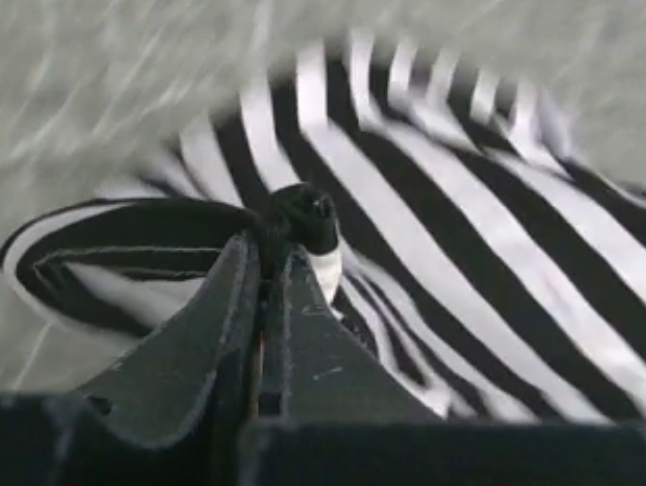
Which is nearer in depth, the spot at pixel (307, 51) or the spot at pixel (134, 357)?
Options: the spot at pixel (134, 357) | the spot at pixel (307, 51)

the spot at pixel (134, 357)

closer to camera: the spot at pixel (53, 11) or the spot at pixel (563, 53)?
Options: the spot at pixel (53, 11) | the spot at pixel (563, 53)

the spot at pixel (53, 11)

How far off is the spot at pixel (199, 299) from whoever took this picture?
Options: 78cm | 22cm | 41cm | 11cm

11cm

